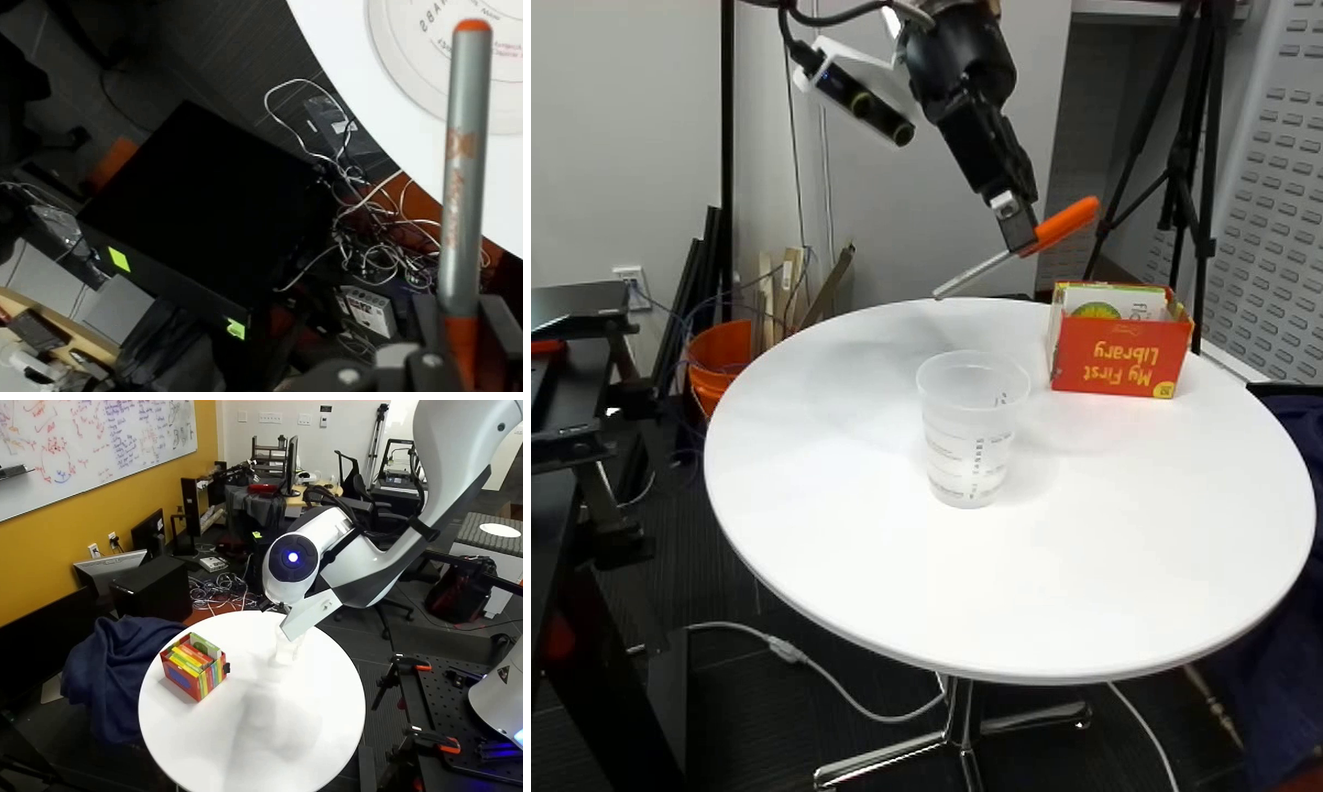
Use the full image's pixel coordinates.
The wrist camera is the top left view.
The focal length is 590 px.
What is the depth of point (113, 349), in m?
1.83
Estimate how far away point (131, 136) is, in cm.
228.5
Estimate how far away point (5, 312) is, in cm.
196.4
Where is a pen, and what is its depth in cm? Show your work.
Location: (466, 173)
Endpoints: (443, 201), (482, 204)
Apparent size = √((482 − 443)² + (204 − 201)²) = 39 px
True size ≈ 1.1 cm
Depth = focal length × true size / apparent size = 590 × 1.1 / 39 = 16.6 cm
